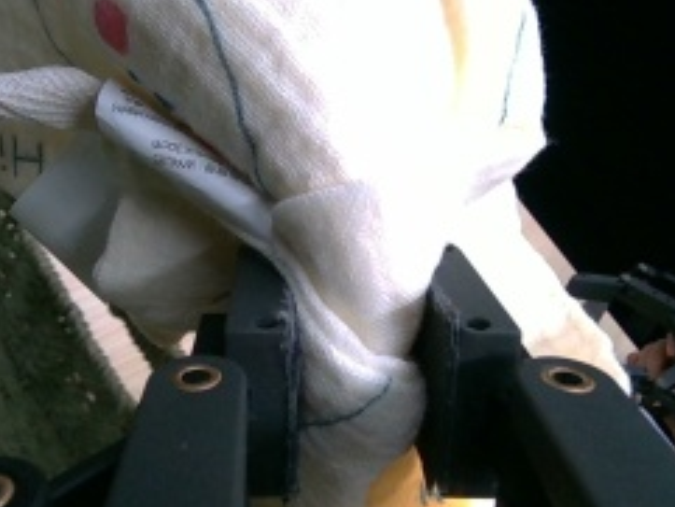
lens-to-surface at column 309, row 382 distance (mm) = 87
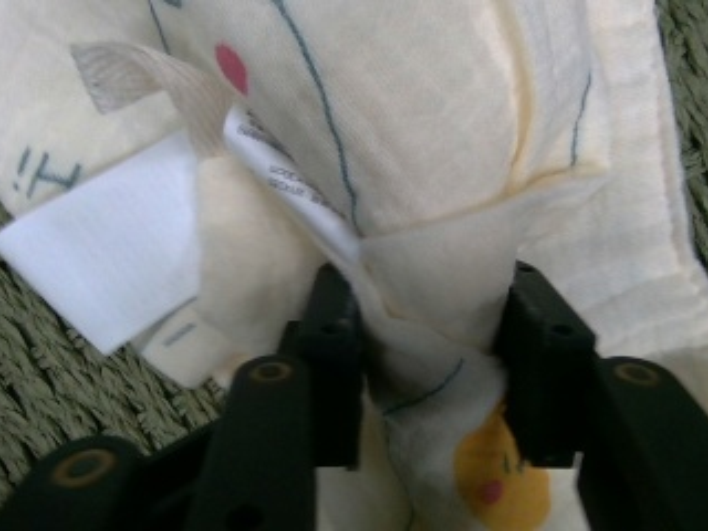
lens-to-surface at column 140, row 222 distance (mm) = 96
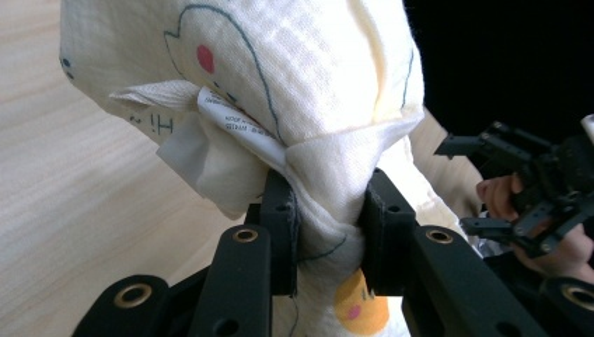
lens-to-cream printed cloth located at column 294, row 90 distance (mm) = 78
